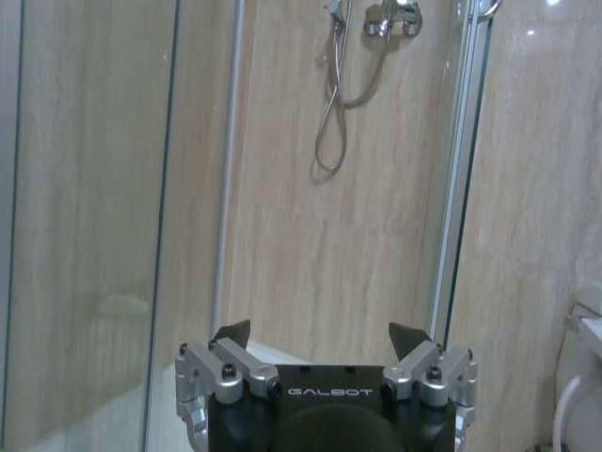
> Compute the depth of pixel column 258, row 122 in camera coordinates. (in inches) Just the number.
50.8
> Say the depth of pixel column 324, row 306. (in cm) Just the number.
121.4
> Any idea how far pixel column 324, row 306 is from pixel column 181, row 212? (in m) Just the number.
0.591
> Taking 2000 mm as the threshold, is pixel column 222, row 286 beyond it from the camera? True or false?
False
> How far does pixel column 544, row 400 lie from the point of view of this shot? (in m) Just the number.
1.004
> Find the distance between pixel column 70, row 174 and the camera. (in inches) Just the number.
26.1
